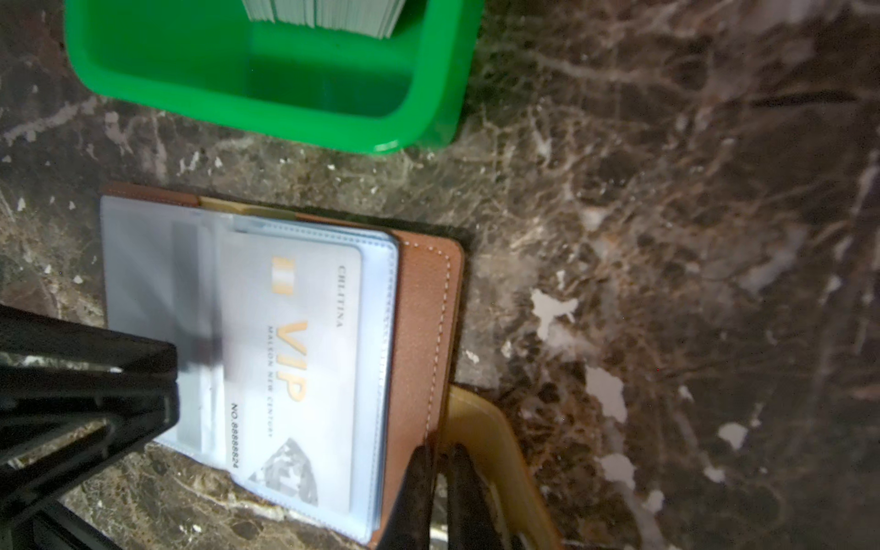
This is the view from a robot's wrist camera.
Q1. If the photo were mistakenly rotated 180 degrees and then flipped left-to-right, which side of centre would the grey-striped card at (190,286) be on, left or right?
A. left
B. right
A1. A. left

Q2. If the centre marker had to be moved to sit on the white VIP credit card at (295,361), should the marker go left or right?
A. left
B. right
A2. A. left

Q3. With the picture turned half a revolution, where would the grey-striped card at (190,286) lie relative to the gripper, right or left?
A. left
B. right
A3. B. right

